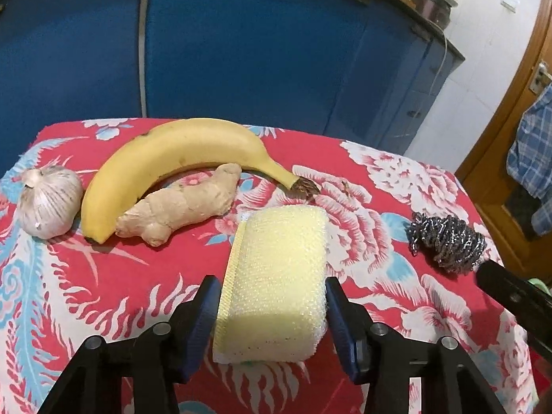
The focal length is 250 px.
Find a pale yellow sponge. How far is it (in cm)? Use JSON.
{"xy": [271, 314], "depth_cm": 10.2}
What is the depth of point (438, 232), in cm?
15.7
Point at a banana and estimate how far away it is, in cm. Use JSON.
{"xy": [176, 146], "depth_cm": 15.2}
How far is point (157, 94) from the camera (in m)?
0.322
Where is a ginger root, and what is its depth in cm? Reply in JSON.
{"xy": [178, 205], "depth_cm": 13.3}
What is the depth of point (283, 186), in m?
0.185
